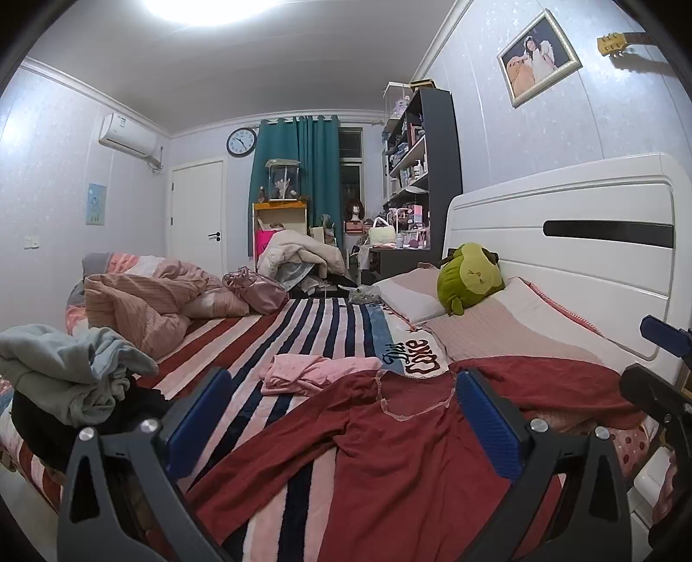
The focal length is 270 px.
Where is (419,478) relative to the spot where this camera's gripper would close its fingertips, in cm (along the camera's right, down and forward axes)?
(10.3, 21.8, 15.4)

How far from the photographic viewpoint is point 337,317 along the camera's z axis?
115.3 cm

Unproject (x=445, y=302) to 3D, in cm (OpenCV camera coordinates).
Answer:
(35.2, 3.5, 87.4)

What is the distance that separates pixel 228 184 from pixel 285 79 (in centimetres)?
150.2

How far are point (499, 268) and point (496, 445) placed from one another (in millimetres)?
1137

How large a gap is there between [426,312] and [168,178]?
3.692m

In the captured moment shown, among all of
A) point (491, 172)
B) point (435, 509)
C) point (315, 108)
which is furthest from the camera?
point (315, 108)

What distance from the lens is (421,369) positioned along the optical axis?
65.1cm

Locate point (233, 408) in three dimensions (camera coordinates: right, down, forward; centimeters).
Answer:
(-22.7, 24.0, 47.7)

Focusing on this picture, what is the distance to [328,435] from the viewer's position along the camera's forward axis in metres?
0.391

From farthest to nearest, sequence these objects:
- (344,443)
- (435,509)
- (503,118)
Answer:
1. (503,118)
2. (344,443)
3. (435,509)

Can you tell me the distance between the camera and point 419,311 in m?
1.019

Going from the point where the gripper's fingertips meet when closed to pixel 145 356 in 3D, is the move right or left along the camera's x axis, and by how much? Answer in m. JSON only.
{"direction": "left", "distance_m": 0.303}

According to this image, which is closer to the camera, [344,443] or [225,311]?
[344,443]

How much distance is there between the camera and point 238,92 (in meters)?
2.160

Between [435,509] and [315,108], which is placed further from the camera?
[315,108]

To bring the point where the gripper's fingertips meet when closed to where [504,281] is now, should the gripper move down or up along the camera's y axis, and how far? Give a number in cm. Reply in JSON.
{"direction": "up", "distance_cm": 8.1}

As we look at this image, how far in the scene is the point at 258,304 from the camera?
3.828 ft

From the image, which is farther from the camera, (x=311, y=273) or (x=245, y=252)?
(x=245, y=252)

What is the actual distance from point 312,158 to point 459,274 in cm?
265.3

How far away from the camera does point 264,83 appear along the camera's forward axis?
6.817 feet

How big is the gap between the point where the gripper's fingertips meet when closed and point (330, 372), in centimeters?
45.9

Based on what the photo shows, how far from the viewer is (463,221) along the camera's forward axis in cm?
135.0

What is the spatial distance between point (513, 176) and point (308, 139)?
8.380 ft

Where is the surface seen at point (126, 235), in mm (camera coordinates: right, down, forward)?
(-2381, -623, 2133)

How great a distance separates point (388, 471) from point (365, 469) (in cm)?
3.2

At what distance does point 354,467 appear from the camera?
1.037ft
